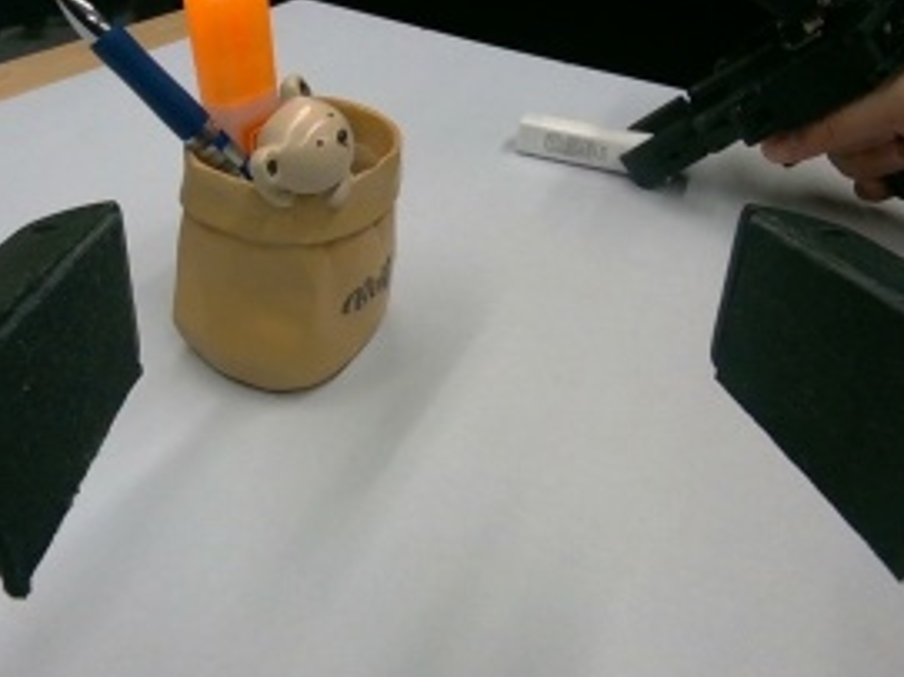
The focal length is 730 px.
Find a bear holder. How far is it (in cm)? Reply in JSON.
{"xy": [288, 238], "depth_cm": 21.9}
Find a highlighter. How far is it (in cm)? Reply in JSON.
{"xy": [225, 1], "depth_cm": 21.7}
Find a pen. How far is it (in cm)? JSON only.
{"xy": [115, 48], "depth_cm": 20.4}
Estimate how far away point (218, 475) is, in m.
0.224
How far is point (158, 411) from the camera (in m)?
0.244
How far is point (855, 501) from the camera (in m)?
0.081
